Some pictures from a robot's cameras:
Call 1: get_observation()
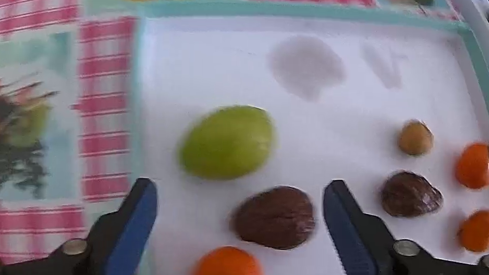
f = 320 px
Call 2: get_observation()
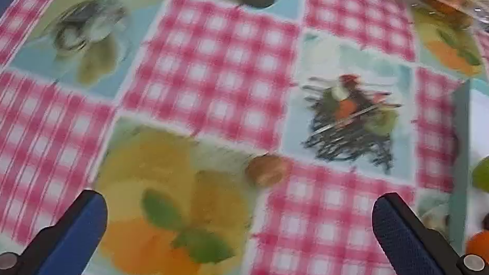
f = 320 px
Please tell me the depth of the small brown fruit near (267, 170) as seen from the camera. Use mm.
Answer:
Roughly 202 millimeters.
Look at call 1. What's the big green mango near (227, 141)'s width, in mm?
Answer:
51 millimeters, roughly.
